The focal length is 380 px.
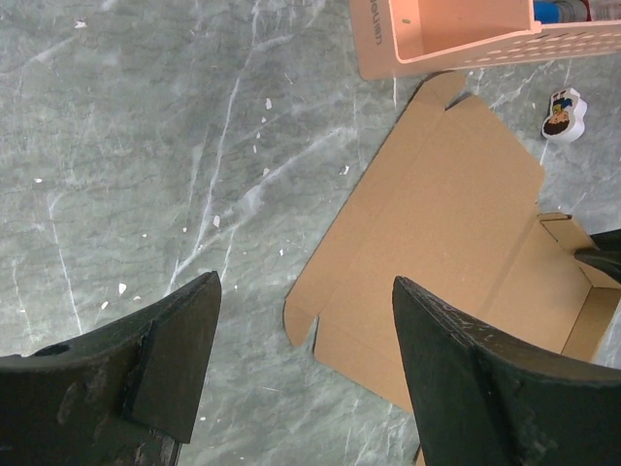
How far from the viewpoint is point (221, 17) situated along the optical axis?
0.746 feet

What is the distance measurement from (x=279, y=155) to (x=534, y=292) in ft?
0.98

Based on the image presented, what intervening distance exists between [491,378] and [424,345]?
0.04 meters

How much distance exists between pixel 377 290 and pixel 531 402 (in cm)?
23.6

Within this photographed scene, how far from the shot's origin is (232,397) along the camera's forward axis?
0.26 m

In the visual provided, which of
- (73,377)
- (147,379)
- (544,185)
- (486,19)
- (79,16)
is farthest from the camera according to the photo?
(544,185)

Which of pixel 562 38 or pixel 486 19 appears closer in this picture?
pixel 486 19

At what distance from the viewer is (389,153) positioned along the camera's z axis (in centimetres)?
28.9

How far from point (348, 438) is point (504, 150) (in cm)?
28.2

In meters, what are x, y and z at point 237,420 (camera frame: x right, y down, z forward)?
(-0.050, 0.127, 0.259)

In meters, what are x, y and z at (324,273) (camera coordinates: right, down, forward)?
(0.011, 0.027, 0.276)

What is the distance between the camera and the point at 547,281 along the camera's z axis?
1.275 ft

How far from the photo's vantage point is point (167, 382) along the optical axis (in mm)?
99

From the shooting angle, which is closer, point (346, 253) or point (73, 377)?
point (73, 377)

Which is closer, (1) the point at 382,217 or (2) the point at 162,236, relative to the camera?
(2) the point at 162,236

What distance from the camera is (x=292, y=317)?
0.27 meters

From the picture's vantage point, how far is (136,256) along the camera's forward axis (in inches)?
8.72

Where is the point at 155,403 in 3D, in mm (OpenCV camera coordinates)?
(-38, 41, 93)

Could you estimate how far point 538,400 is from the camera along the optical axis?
6.1cm

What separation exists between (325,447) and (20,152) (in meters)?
0.28

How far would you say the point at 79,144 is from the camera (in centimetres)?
20.3

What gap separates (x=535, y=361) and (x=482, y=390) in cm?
1.2

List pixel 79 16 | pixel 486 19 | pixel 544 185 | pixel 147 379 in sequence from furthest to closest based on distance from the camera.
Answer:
pixel 544 185 → pixel 486 19 → pixel 79 16 → pixel 147 379
